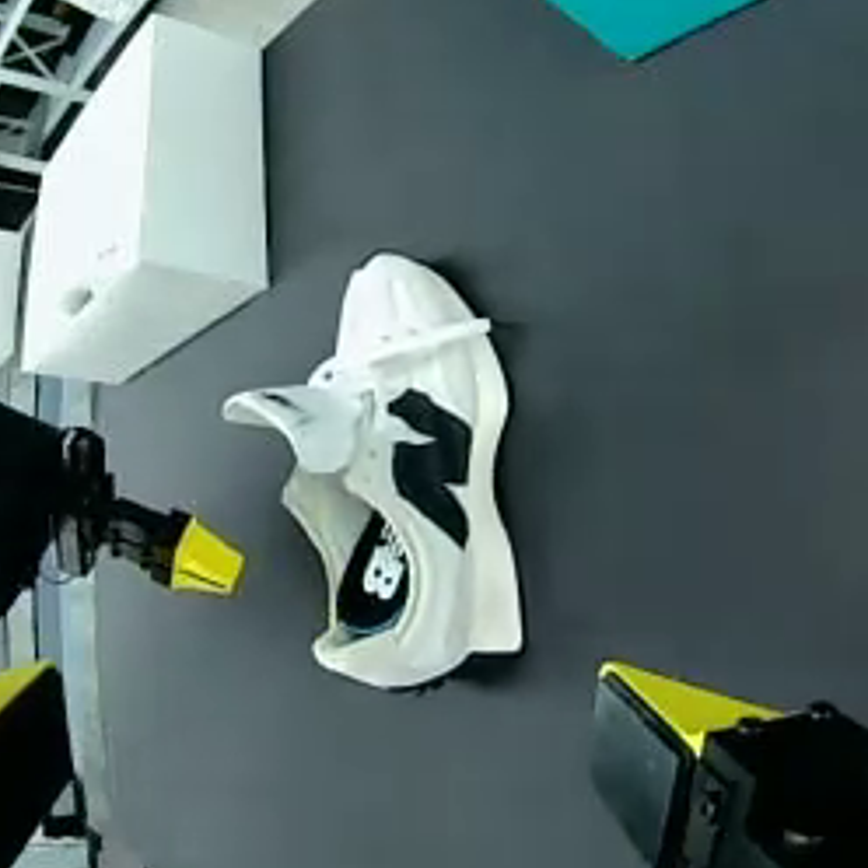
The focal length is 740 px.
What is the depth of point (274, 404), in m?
0.400
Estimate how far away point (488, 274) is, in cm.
49.0
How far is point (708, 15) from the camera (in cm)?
34.9
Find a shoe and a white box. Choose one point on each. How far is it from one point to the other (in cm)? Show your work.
Shoe: pixel (393, 425), depth: about 43.8 cm
White box: pixel (152, 194), depth: about 63.4 cm
Difference across the image: about 28.6 cm
Depth difference = 63.4 - 43.8 = 19.6 cm
Distance = sqrt(difference across the image^2 + depth difference^2) = sqrt(28.6^2 + 19.6^2) = 34.7 cm
